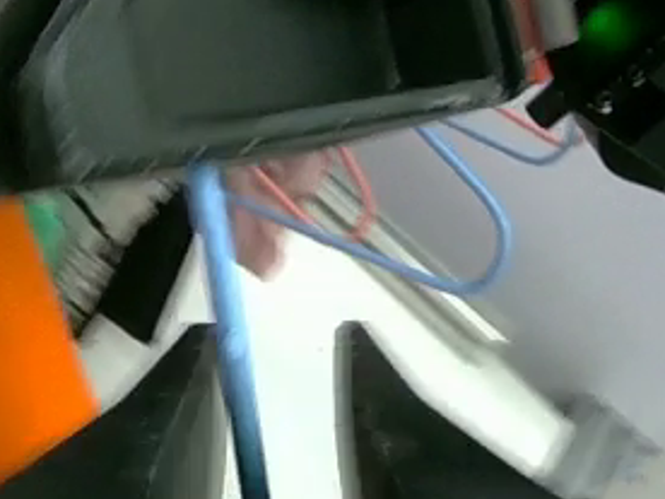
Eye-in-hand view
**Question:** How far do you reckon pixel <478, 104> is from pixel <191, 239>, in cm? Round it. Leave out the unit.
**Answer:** 35

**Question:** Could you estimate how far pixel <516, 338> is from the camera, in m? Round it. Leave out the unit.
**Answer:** 0.96

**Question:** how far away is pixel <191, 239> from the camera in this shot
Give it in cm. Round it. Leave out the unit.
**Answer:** 48

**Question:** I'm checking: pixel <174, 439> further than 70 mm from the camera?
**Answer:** yes

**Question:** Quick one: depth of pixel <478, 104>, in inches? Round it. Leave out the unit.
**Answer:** 6

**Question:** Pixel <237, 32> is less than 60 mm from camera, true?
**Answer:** no

